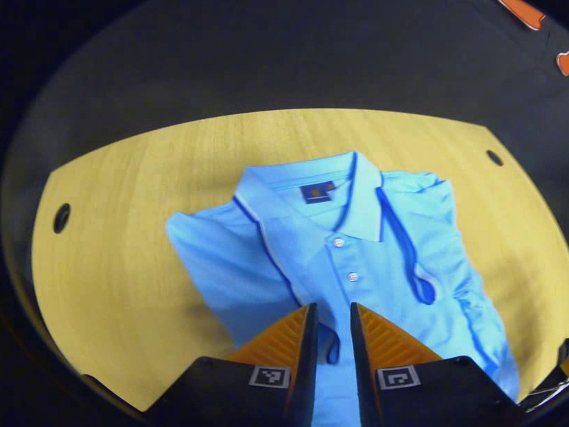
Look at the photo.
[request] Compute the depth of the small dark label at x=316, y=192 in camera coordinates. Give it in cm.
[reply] about 24.0 cm
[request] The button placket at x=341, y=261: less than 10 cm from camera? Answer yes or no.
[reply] no
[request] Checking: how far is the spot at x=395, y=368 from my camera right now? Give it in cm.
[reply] about 5.9 cm
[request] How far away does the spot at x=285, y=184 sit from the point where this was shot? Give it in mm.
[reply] about 244 mm
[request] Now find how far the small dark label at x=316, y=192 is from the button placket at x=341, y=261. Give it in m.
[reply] about 0.092 m
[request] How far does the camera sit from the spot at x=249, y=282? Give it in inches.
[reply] about 7.2 in
